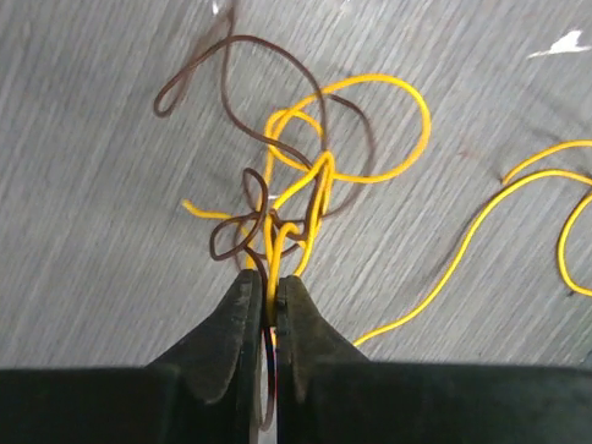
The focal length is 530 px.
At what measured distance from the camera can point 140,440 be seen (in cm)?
3.3

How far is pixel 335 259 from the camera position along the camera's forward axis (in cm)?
21.4

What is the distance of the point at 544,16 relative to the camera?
0.19 meters

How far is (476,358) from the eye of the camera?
0.24 m

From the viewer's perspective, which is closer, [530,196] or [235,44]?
[235,44]

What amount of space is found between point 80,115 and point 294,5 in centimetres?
8.3

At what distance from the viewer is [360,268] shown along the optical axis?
8.54 inches

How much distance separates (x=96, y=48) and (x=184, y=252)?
0.08m

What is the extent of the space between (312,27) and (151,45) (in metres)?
0.06

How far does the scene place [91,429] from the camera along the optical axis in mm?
32

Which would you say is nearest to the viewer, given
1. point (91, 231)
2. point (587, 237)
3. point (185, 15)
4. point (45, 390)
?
point (45, 390)

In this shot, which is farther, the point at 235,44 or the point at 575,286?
the point at 575,286

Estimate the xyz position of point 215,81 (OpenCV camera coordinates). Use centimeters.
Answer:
(-2.8, -4.9, 18.3)

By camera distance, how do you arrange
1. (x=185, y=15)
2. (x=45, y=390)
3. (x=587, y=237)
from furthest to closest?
(x=587, y=237), (x=185, y=15), (x=45, y=390)

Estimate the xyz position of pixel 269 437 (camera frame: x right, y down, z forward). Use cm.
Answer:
(-1.2, 9.9, 24.2)

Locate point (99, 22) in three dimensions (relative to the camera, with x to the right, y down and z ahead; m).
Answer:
(-0.065, -0.066, 0.171)

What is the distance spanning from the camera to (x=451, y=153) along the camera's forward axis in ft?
0.67

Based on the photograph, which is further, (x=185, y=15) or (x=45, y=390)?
(x=185, y=15)

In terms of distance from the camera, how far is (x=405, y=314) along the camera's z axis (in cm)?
22.8

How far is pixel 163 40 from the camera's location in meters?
0.18

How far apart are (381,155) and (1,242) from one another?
14.6 cm

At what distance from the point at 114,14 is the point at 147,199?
0.07 m

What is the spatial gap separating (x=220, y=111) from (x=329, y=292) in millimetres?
86
